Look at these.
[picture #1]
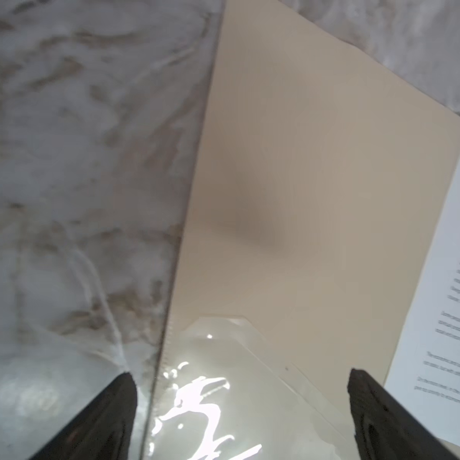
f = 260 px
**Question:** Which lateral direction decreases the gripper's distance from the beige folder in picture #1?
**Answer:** right

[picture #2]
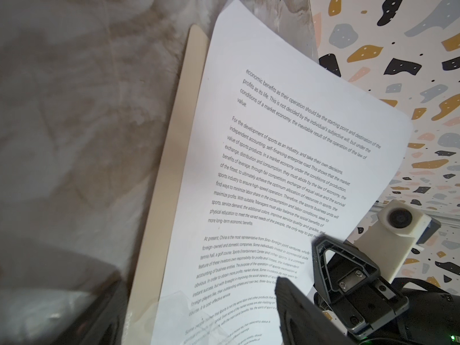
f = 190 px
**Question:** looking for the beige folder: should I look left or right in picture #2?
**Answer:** left

